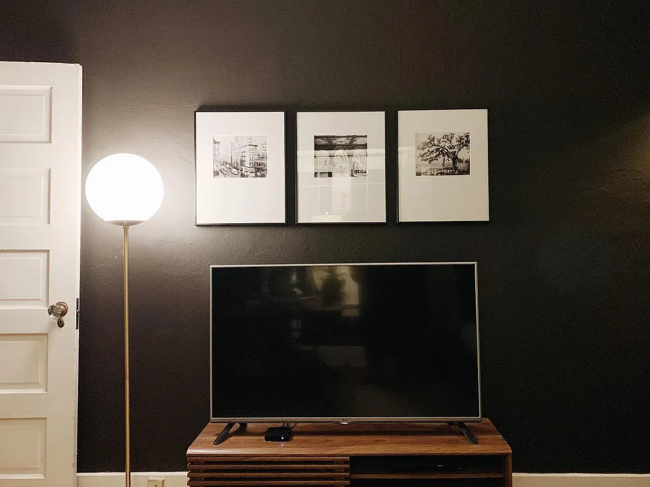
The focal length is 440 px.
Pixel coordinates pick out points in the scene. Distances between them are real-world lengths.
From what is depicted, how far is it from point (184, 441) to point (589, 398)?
6.54 ft

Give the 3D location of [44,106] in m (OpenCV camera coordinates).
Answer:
(-1.36, -0.66, 2.14)

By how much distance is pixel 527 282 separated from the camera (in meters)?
2.17

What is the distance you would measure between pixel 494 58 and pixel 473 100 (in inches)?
9.0

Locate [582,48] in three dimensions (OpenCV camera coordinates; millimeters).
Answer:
(1273, -964, 2178)

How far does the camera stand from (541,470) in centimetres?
214

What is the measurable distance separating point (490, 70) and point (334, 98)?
0.79 metres

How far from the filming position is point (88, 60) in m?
2.21

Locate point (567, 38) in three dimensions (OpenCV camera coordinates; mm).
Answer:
(1202, -1015, 2180)

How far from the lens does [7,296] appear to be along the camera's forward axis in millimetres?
2084

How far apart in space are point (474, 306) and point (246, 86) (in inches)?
59.5

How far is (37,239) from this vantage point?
2102 millimetres

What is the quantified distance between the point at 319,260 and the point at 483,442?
1.07 meters

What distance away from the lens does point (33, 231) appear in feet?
6.88

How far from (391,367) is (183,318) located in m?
1.05

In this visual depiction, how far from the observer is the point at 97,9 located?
7.27ft

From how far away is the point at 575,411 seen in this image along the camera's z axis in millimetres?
2141

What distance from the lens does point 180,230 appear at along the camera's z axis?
2.21 meters
